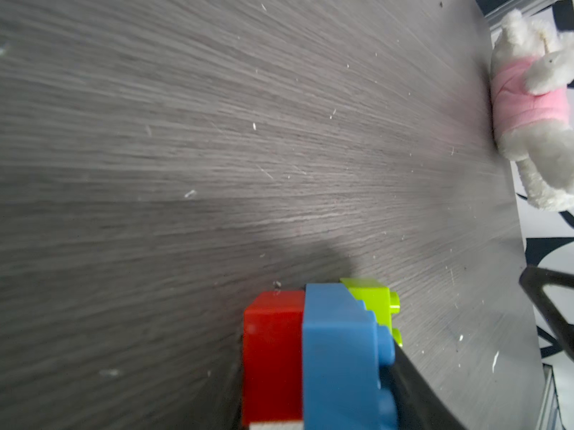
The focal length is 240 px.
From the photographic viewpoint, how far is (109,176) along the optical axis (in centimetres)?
8.3

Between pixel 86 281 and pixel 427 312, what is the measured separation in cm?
21.6

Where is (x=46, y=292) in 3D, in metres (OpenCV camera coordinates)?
(-0.065, 0.020, 0.073)

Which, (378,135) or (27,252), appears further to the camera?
(378,135)

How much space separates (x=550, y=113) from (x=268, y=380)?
47.8cm

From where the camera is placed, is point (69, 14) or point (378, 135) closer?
point (69, 14)

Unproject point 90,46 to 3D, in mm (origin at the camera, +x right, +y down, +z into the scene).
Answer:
(-63, -51, 83)

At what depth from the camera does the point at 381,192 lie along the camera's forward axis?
0.551 feet

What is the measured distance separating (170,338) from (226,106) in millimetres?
87

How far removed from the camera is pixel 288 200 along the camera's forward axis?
0.12 m

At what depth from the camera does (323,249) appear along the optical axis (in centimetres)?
13.1

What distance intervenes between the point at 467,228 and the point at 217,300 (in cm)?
29.8

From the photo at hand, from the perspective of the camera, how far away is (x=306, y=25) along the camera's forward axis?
14.1 cm

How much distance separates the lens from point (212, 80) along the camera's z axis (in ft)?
0.34

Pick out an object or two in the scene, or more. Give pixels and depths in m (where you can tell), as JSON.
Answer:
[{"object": "white teddy bear", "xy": [541, 111], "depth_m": 0.307}, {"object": "blue brick", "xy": [340, 353]}, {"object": "red brick", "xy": [272, 353]}]

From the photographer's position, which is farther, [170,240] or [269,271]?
[269,271]

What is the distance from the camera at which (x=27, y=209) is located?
0.07 metres

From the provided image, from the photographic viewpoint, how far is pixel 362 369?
0.199 feet
